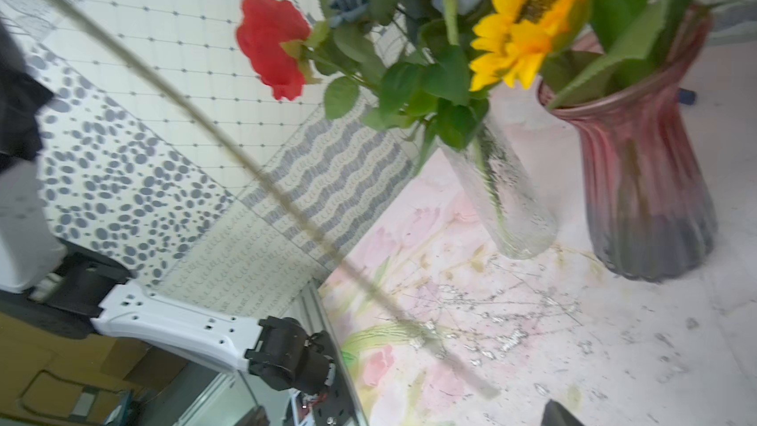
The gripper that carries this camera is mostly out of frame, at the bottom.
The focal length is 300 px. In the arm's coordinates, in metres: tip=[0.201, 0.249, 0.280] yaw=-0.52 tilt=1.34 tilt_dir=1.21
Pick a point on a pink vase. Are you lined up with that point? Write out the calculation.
Pink vase: at (649, 204)
Going straight down, the gripper lands: below the picture
Offset right in the picture ≈ 0.147 m
Offset up in the picture ≈ 0.172 m
Picture right, in the arm's axes = (cos(yaw), sin(yaw)) = (cos(-0.52), sin(-0.52)) = (0.868, -0.497)
Picture up, in the arm's axes = (-sin(yaw), cos(yaw)) = (0.497, 0.868)
Move = offset right · picture right + offset up · picture up = 0.147 · (0.868, -0.497) + 0.172 · (0.497, 0.868) = (0.213, 0.076) m
New position = tip + move = (0.201, 0.249) + (0.213, 0.076) = (0.414, 0.325) m
Distance to move = √(0.213² + 0.076²) = 0.226 m
Lined up (within 0.02 m)? 0.226 ≥ 0.02, so no
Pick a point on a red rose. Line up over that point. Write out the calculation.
Red rose: at (273, 25)
Going straight down, the gripper lands: below the picture
Offset right in the picture ≈ -0.063 m
Offset up in the picture ≈ 0.293 m
Picture right, in the arm's axes = (cos(yaw), sin(yaw)) = (cos(-0.52), sin(-0.52)) = (0.868, -0.497)
Picture up, in the arm's axes = (-sin(yaw), cos(yaw)) = (0.497, 0.868)
Move = offset right · picture right + offset up · picture up = -0.063 · (0.868, -0.497) + 0.293 · (0.497, 0.868) = (0.091, 0.286) m
New position = tip + move = (0.201, 0.249) + (0.091, 0.286) = (0.292, 0.535) m
Distance to move = √(0.091² + 0.286²) = 0.300 m
Lined up before the move (within 0.02 m)? 0.300 ≥ 0.02, so no
